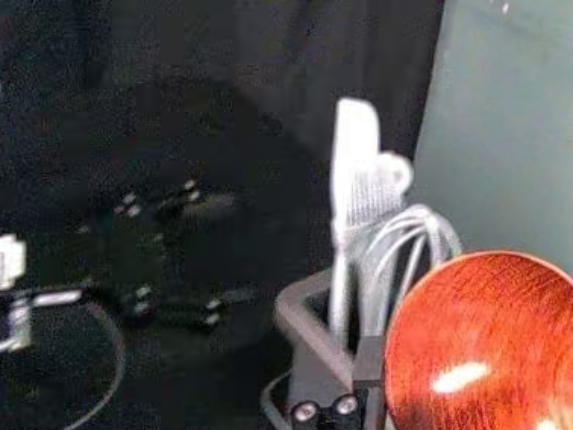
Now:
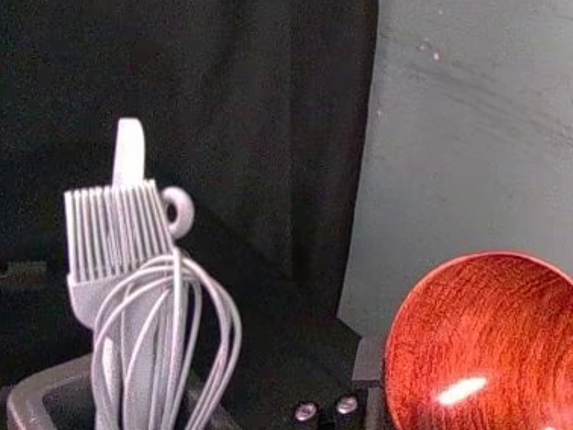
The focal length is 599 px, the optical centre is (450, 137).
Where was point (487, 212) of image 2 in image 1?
[545, 153]
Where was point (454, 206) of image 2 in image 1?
[513, 146]
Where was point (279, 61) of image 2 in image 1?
[356, 6]
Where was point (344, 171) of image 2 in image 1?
[410, 109]
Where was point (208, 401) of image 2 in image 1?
hidden
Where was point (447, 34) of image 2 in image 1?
out of view
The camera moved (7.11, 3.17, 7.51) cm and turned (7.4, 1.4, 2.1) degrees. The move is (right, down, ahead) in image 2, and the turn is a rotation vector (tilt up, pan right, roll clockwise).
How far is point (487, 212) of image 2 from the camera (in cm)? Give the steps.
Match in image 1: (545, 153)
Lens distortion: small
With the camera's turn undone = (545, 153) rotated by (-7.4, -1.4, -2.1) degrees = (533, 228)
Disparity in x = 533 - 487 = 46 px
Pixels from centre = 533 - 450 = 83 px
Depth = (focal length * move right - pixels from centre * move ahead) / disparity = (599 * 7.11 - 83 * 7.51) / 46 = (4258.89 - 623.33) / 46 = 3635.56 / 46 = 79.0 cm
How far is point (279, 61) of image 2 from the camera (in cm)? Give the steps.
Match in image 1: (356, 6)
Lens distortion: small
With the camera's turn undone = (356, 6) rotated by (-7.4, -1.4, -2.1) degrees = (340, 89)
Disparity in x = 340 - 279 = 61 px
Pixels from centre = 340 - 450 = -110 px
Depth = (focal length * move right - pixels from centre * move ahead) / disparity = (599 * 7.11 - (-110) * 7.51) / 61 = (4258.89 - (-826.1)) / 61 = 5084.99 / 61 = 83.4 cm
